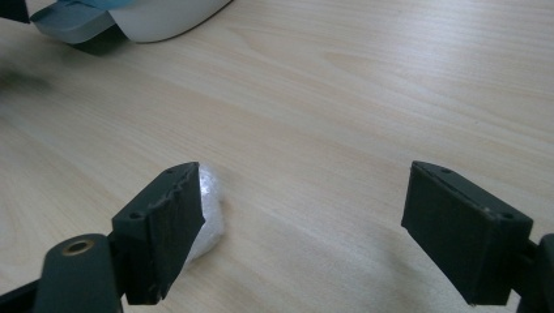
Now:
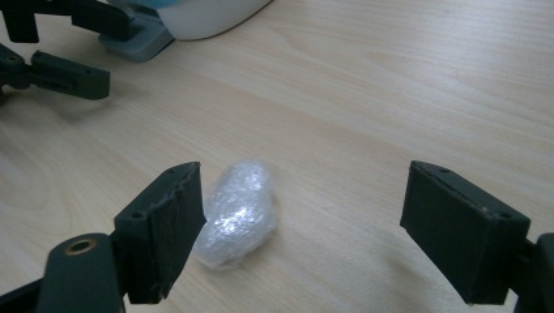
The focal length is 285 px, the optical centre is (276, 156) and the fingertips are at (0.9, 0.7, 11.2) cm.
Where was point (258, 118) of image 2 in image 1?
[212, 120]
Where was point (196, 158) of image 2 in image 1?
[149, 164]
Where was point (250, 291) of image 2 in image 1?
[197, 297]
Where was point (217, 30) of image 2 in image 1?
[175, 32]
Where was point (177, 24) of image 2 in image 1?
[132, 25]
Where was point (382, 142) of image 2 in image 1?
[332, 142]
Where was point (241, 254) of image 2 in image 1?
[188, 260]
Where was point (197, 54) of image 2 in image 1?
[154, 56]
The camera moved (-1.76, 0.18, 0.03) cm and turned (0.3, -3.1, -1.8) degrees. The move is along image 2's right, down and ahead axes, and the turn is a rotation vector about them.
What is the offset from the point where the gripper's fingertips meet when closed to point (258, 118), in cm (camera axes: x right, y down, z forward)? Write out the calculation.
Same point in image 1: (212, 120)
Lens distortion: small
Corrected for the turn = (212, 120) rotated by (-0.3, 3.1, 1.8) degrees = (229, 120)
Parallax in x = 229 - 258 = -29 px
Pixels from centre = 229 - 276 = -47 px
Depth = (focal length * move right - pixels from centre * move ahead) / parallax = (285 * (-1.76) - (-47) * 0.03) / (-29) = (-501.6 - (-1.41)) / (-29) = -500.19 / (-29) = 17.2 cm
Right of the camera = (x - centre x) * depth / focal length = (258 - 276) * 17.2 / 285 = -1.1 cm
Down from the camera = (y - centre y) * depth / focal length = (118 - 156) * 17.2 / 285 = -2.3 cm
Offset = (right, down, depth) - fingertips = (-1.1, -2.3, 17.2) - (0.9, 0.7, 11.2) = (-2.0, -3.0, 6.0) cm
Would closing now pinch that exact spot? no
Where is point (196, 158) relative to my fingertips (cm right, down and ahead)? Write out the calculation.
Same point in image 1: (149, 164)
Lens distortion: small
Corrected for the turn = (149, 164) rotated by (-0.3, 3.1, 1.8) degrees = (167, 162)
Parallax in x = 167 - 196 = -29 px
Pixels from centre = 167 - 276 = -109 px
Depth = (focal length * move right - pixels from centre * move ahead) / parallax = (285 * (-1.76) - (-109) * 0.03) / (-29) = (-501.6 - (-3.27)) / (-29) = -498.33 / (-29) = 17.2 cm
Right of the camera = (x - centre x) * depth / focal length = (196 - 276) * 17.2 / 285 = -4.8 cm
Down from the camera = (y - centre y) * depth / focal length = (158 - 156) * 17.2 / 285 = 0.1 cm
Offset = (right, down, depth) - fingertips = (-4.8, 0.1, 17.2) - (0.9, 0.7, 11.2) = (-5.7, -0.6, 6.0) cm
Would closing now pinch that exact spot? no
